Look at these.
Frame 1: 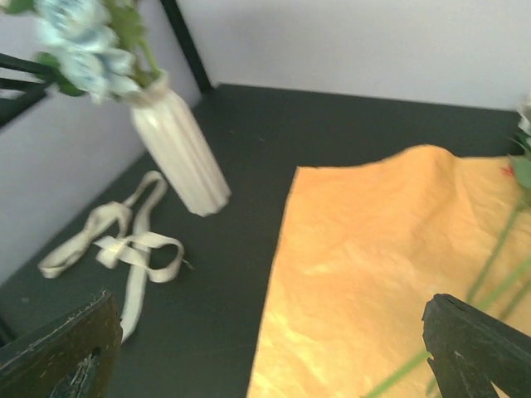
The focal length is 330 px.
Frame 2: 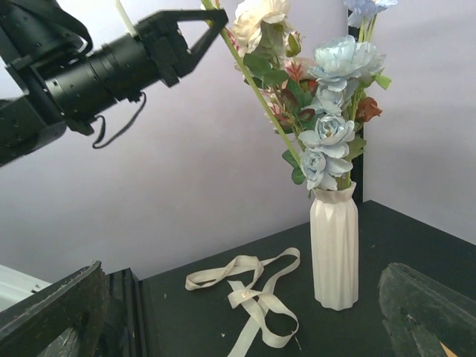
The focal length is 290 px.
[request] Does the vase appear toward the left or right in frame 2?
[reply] Right
